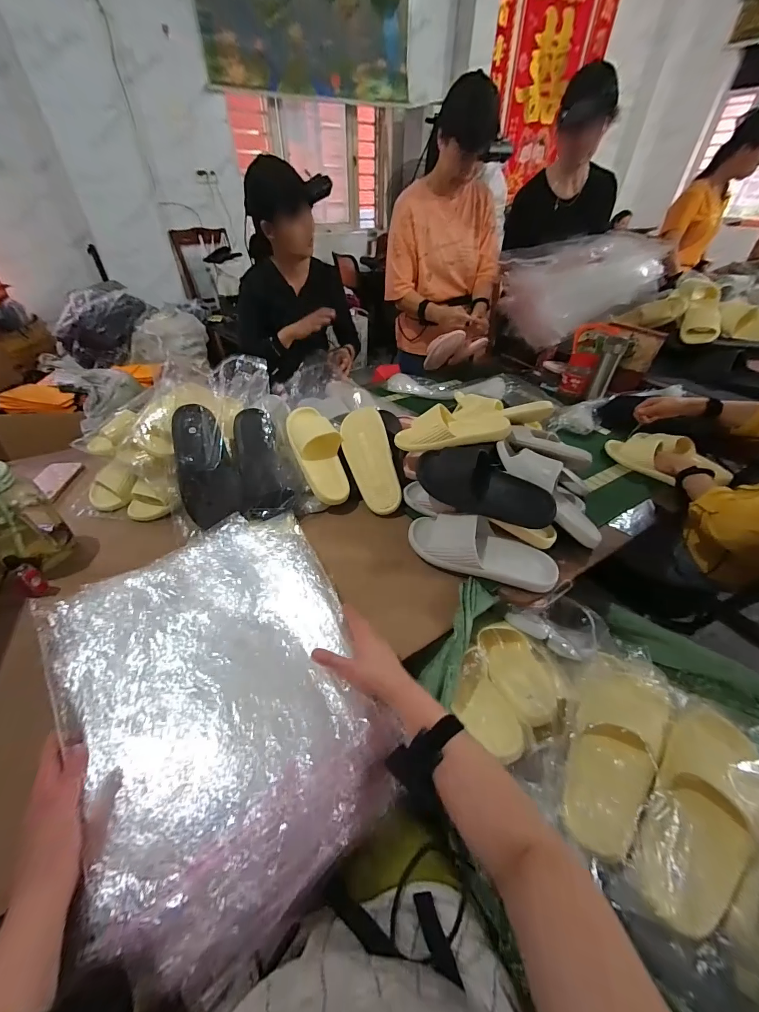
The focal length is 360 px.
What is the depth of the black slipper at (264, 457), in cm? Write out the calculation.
Edge pixels: (253, 408), (269, 518)
Real size across the view ~ 24.1 cm
Size in pixels = sqrt((269 - 253)**2 + (518 - 408)**2) = 111 px
Distance = focal length * real size / size in pixels = 360 * 24.1 / 111 = 78.2 cm
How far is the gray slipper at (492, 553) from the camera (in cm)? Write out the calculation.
Edge pixels: (408, 530), (559, 569)
Real size across the view ~ 30.1 cm
Size in pixels = sqrt((559 - 408)**2 + (569 - 530)**2) = 156 px
Distance = focal length * real size / size in pixels = 360 * 30.1 / 156 = 69.5 cm
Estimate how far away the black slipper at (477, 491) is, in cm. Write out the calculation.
Edge pixels: (415, 472), (555, 503)
Real size across the view ~ 27.6 cm
Size in pixels = sqrt((555 - 415)**2 + (503 - 472)**2) = 143 px
Distance = focal length * real size / size in pixels = 360 * 27.6 / 143 = 69.5 cm
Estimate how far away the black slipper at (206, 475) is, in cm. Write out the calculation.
Edge pixels: (192, 404), (216, 525)
Real size across the view ~ 25.3 cm
Size in pixels = sqrt((216 - 192)**2 + (525 - 404)**2) = 123 px
Distance = focal length * real size / size in pixels = 360 * 25.3 / 123 = 74.0 cm
